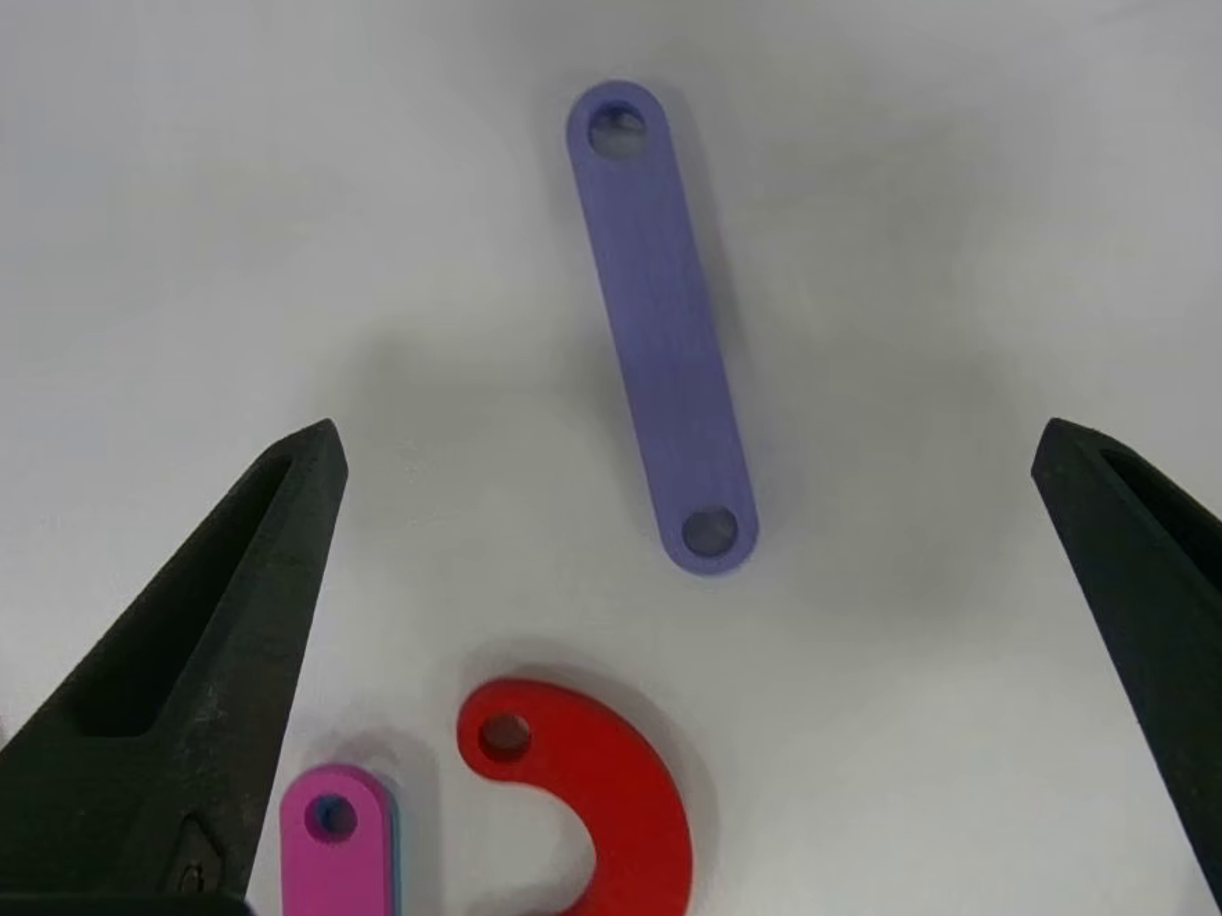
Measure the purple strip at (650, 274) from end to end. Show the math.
True size ≈ 8.8 cm
Endpoints: (605, 81), (722, 573)
Size in the image = √((722 − 605)² + (573 − 81)²) = 506 px
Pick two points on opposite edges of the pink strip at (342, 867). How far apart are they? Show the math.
True size ≈ 2.1 cm
Endpoints: (281, 869), (396, 866)
Size in the image = √((396 − 281)² + (869 − 866)²) = 115 px
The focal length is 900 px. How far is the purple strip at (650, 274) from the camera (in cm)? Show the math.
Distance from the camera = focal length × true size / size in the image = 900 × 8.8 / 506 = 15.7 cm
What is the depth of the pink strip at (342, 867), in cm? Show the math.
Distance from the camera = focal length × true size / size in the image = 900 × 2.1 / 115 = 16.4 cm
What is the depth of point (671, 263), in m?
0.156
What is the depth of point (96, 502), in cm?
17.0
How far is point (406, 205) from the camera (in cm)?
16.4
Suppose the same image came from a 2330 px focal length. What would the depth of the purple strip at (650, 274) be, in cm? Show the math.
Distance from the camera = focal length × true size / size in the image = 2330 × 8.8 / 506 = 40.5 cm
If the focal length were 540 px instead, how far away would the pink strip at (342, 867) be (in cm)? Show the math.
Distance from the camera = focal length × true size / size in the image = 540 × 2.1 / 115 = 9.9 cm
